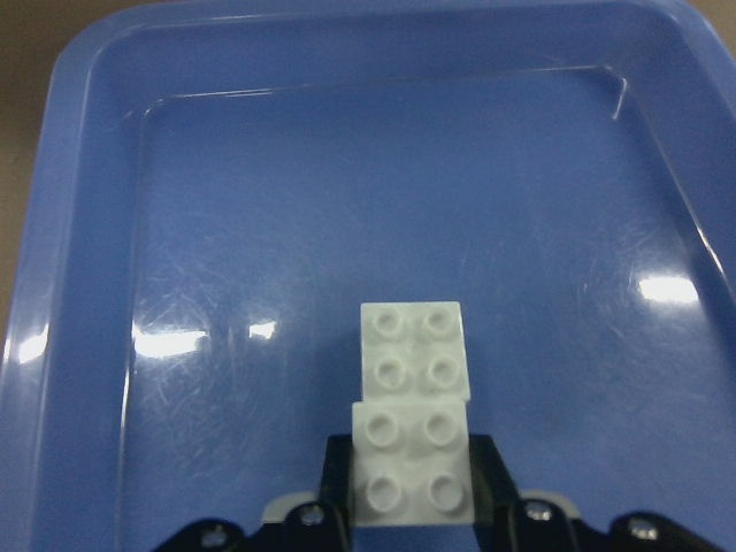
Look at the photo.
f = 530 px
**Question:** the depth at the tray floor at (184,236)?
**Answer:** 202 mm or so.

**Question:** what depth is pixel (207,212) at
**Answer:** Maybe 208 mm.

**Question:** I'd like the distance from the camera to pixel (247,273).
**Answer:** That's 196 mm.

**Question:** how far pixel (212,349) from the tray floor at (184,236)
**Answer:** 48 mm

